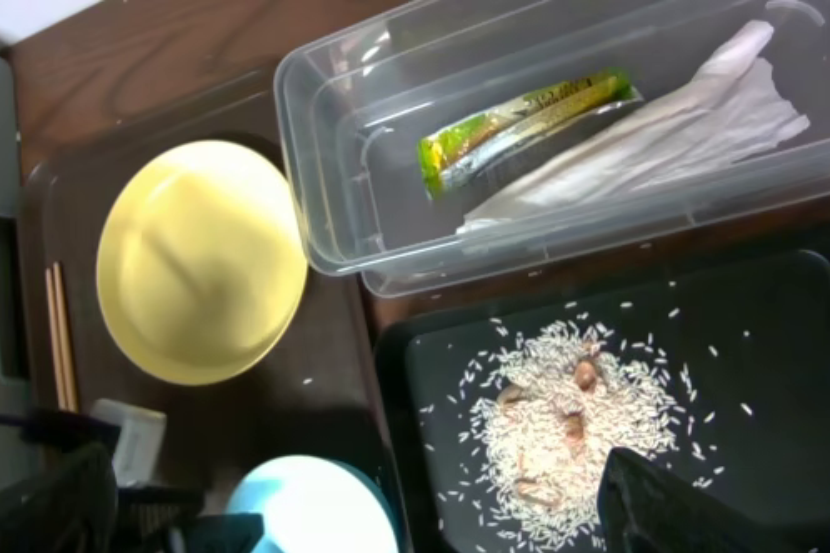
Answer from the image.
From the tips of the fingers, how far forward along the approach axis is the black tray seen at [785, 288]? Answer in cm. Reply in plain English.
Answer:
The fingertips would come level with the black tray seen at [785, 288] after a forward move of 20.4 cm.
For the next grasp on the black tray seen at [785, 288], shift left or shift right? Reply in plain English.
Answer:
Horizontally, the black tray seen at [785, 288] is offset from the gripper to the right.
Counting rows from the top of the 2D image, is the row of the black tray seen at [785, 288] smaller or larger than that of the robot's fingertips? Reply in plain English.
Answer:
The row number is smaller for the black tray seen at [785, 288].
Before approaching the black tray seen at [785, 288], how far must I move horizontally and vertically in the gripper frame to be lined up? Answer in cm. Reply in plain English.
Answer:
In the end effector's frame, pointing the fingers straight at the black tray seen at [785, 288] calls for a shift of 24.2 cm right and 4.9 cm down.
